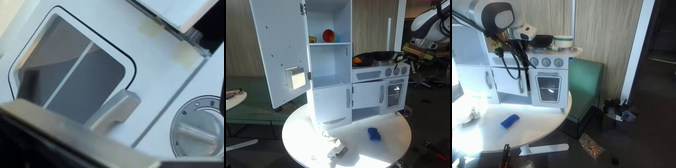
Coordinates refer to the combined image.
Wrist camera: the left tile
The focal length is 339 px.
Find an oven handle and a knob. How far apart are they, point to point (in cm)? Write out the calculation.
Oven handle: at (113, 112), depth ≈ 30.5 cm
Knob: at (199, 132), depth ≈ 25.2 cm
Offset across the image ≈ 5.6 cm
Depth offset = 30.5 - 25.2 = 5.3 cm
Distance = √(offset across the image² + depth offset²) = √(5.6² + 5.3²) = 7.7 cm
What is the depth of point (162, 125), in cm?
28.5
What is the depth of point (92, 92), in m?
0.406
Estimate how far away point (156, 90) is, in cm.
30.1
